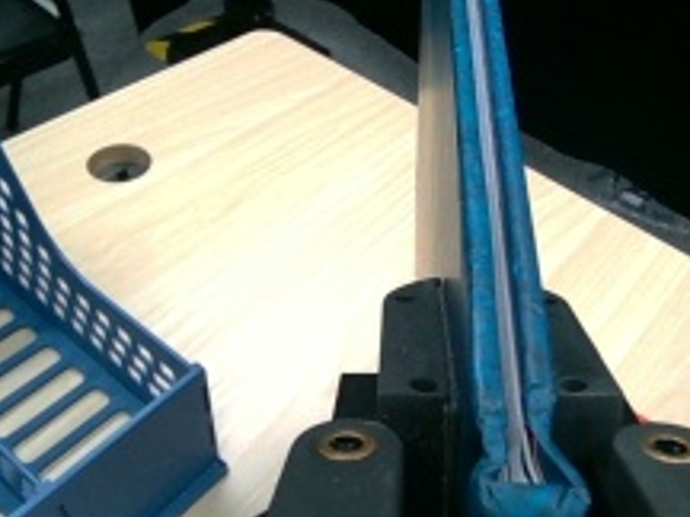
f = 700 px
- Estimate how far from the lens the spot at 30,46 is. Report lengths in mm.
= 1141
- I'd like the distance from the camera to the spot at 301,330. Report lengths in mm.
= 476
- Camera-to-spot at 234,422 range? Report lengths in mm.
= 424
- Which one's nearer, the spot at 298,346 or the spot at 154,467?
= spot at 154,467
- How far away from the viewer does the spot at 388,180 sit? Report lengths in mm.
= 593
